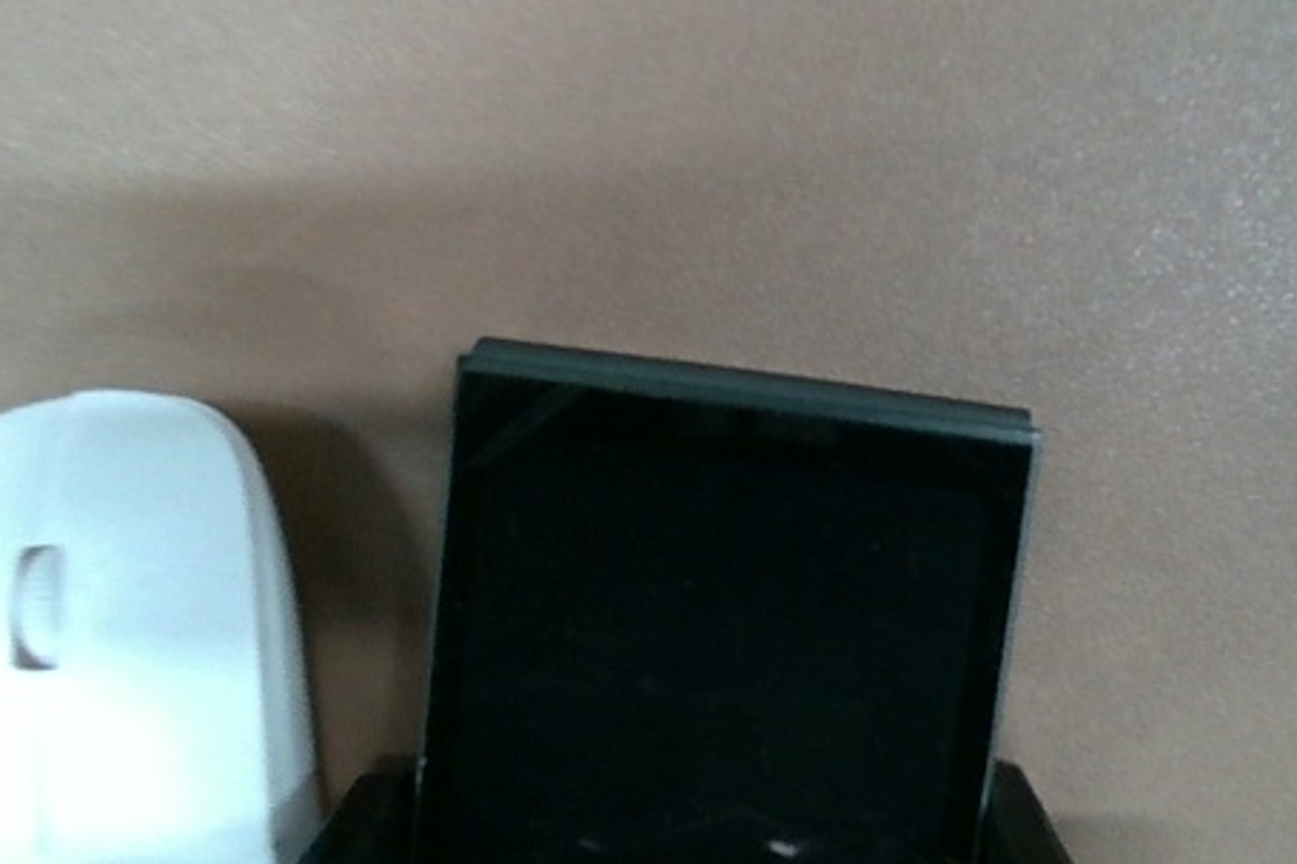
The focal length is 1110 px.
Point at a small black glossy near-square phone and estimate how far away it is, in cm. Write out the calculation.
Location: (722, 611)
Edges: (435, 662), (991, 741)
Size in the image = sqrt((991 - 435)**2 + (741 - 662)**2) = 562 px
Real size ~ 6.8 cm
Depth = focal length * real size / size in the image = 1110 * 6.8 / 562 = 13.4 cm
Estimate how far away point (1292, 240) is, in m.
0.140
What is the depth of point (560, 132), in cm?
14.9
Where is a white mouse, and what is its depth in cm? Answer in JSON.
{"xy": [89, 739], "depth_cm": 13.3}
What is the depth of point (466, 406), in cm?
13.3
